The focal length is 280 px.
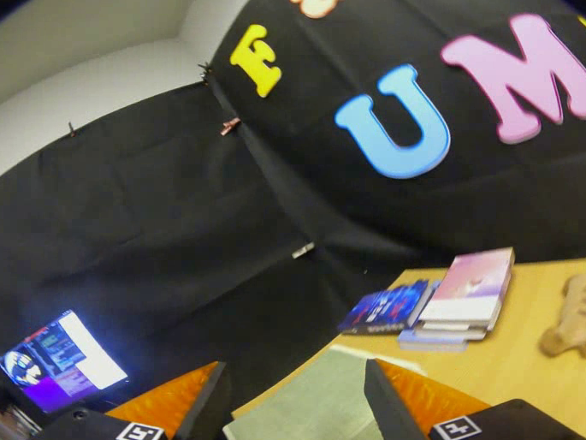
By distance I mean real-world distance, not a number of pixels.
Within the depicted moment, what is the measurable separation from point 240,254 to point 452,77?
1.021 metres

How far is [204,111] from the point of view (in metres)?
1.292

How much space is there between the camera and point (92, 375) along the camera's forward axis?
0.627m

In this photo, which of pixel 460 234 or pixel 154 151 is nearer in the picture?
pixel 460 234

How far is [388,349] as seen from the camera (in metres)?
0.565

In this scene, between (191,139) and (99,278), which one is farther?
(191,139)

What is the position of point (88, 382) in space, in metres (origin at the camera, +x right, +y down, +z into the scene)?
(-0.716, 0.602, 0.604)

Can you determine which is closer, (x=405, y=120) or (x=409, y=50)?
(x=409, y=50)

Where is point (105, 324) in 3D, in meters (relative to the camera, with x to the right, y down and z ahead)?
(-0.718, 0.428, 0.819)

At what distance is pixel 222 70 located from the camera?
46.16 inches

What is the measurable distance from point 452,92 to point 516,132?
186 mm

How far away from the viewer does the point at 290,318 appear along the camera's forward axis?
1.095 meters

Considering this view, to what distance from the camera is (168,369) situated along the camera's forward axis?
0.855m

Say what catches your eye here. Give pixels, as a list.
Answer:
- plush toy (583, 308)
- lit monitor (62, 359)

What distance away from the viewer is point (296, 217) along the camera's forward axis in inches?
48.46

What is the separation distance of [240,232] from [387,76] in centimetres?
86.4

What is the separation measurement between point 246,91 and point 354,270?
1.027 metres

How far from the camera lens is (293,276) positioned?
1.164m
